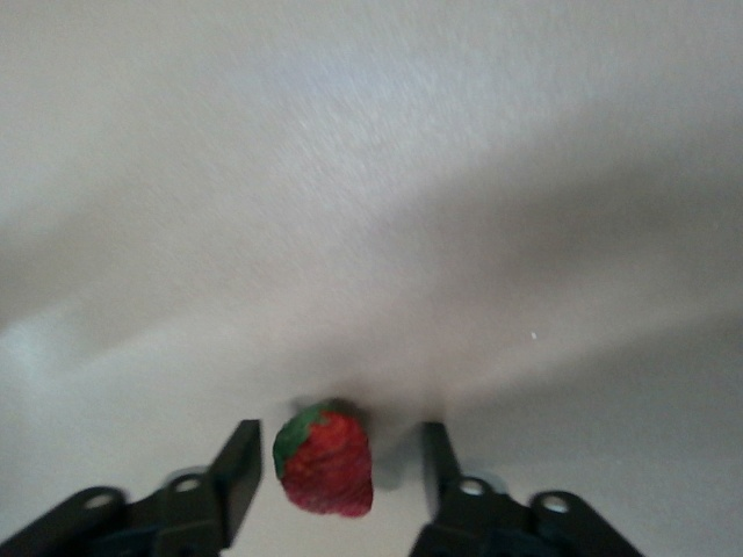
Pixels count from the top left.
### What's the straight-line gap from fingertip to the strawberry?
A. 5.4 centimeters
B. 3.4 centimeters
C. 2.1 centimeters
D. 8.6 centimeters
C

